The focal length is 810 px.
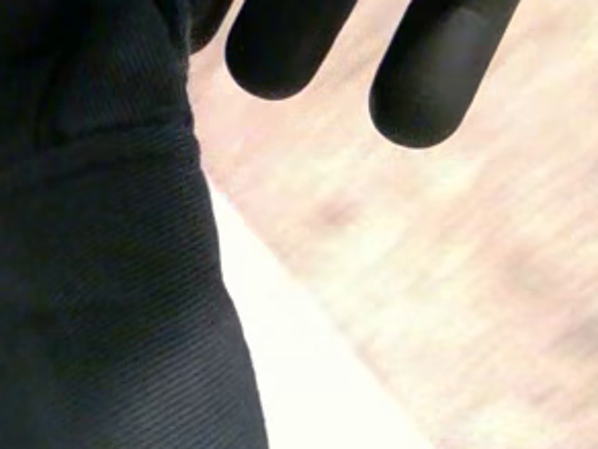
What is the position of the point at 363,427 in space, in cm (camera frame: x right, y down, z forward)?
(4.3, 14.3, 61.6)

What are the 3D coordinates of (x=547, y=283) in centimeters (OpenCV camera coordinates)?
(18.1, 4.1, 64.2)

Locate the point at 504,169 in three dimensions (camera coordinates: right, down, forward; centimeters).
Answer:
(15.2, -4.3, 63.6)

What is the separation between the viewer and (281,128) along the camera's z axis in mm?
680

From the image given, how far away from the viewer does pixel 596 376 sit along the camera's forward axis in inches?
25.35

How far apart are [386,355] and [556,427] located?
13.1 centimetres

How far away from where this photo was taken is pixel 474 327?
2.174 ft

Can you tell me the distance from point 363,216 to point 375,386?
13.7 cm

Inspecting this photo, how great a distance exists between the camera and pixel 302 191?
684 mm

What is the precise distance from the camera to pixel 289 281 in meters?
0.694

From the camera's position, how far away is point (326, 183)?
2.223 feet

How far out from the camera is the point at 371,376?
0.692 m

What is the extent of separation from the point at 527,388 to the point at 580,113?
0.688 feet

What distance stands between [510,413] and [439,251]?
132 millimetres

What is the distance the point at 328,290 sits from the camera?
0.692 metres

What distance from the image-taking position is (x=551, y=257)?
638 millimetres
